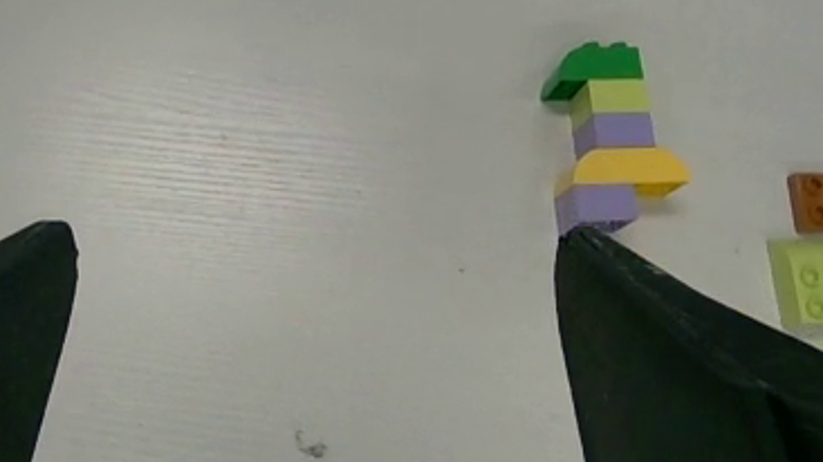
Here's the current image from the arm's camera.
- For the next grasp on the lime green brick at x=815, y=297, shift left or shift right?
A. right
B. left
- A
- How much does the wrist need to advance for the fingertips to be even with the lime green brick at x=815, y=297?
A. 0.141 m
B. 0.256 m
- A
